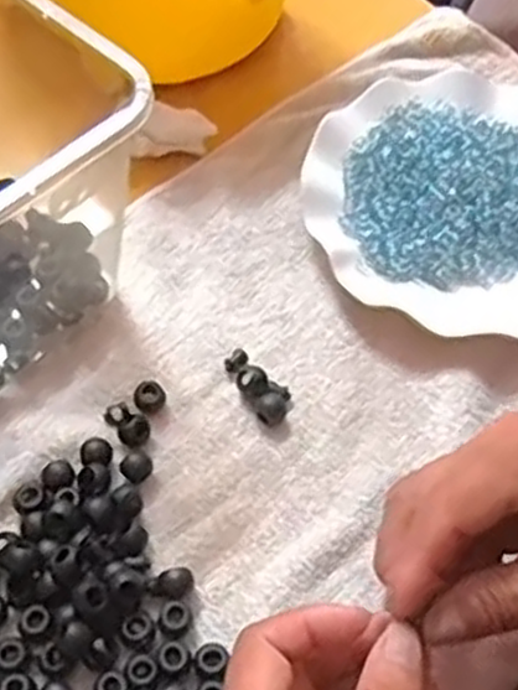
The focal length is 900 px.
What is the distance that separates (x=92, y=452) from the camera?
16.41 inches

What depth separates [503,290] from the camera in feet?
1.60

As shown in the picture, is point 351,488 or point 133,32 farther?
point 133,32

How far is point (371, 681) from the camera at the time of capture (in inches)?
12.30

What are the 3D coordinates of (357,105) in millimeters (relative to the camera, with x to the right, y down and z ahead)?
(57, -138, 528)

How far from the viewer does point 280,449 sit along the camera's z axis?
435 millimetres

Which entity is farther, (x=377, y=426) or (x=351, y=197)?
(x=351, y=197)

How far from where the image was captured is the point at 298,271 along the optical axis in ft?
1.62

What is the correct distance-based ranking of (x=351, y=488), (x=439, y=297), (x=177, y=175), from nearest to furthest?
(x=351, y=488)
(x=439, y=297)
(x=177, y=175)

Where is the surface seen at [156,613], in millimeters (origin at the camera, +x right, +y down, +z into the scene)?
(-44, 116, 383)

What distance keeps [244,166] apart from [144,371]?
0.504 feet

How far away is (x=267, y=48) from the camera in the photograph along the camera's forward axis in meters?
0.60

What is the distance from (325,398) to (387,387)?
33 millimetres

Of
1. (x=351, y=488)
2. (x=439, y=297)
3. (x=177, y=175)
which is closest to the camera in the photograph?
(x=351, y=488)

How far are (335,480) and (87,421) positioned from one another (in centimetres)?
12.3

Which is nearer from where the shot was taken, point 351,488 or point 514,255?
point 351,488

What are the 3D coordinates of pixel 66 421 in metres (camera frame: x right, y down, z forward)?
(-0.094, 0.038, 0.434)

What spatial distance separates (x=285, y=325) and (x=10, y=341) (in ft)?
0.46

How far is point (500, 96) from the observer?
1.785 ft

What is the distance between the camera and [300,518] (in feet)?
1.38

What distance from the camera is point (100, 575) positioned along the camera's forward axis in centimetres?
38.1

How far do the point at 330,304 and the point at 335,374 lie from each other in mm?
42

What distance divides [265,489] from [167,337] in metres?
0.10
